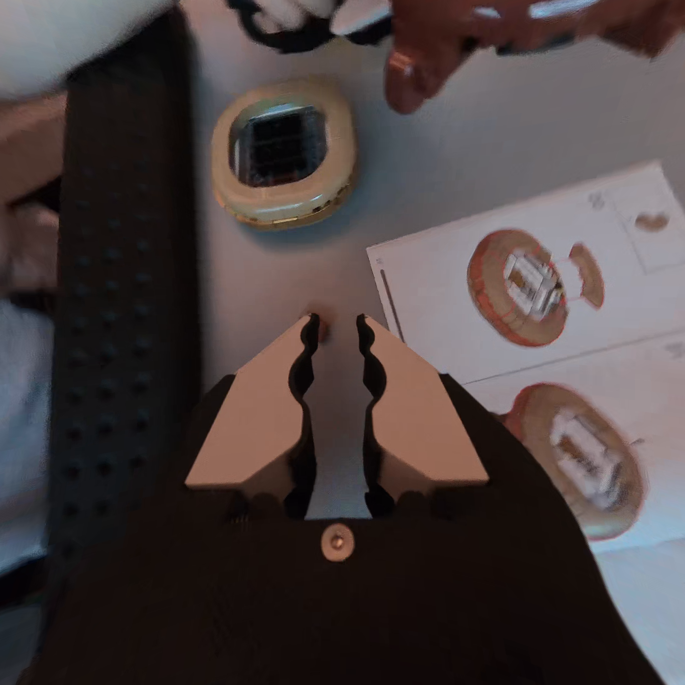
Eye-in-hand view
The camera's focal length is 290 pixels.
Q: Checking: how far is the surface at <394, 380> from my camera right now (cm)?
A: It's roughly 9.2 centimeters from the lens.
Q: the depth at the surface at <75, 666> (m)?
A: I'd estimate 0.038 meters.
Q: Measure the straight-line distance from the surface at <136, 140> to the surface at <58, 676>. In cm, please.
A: 27.3 centimeters or so.
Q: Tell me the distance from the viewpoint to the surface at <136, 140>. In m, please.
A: Its depth is about 0.204 meters.
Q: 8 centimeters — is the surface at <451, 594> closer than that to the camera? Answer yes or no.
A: yes
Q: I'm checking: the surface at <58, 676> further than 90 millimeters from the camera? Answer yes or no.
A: no
